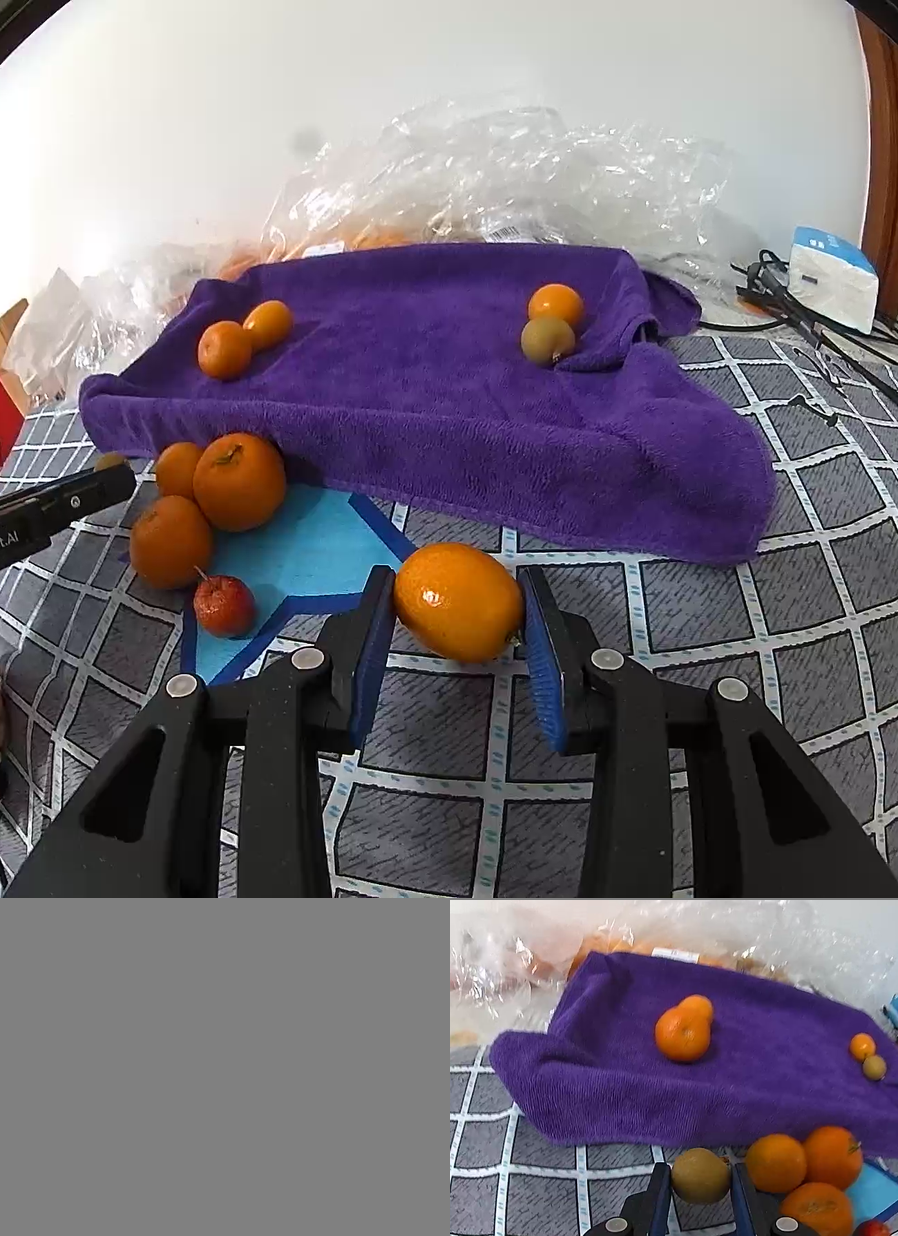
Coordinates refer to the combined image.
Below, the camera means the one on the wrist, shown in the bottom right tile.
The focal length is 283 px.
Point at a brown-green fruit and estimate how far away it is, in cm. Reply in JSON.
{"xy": [700, 1175], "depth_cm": 10.9}
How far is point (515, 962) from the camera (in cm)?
20.7
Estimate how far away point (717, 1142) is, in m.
0.158
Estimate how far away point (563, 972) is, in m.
0.223
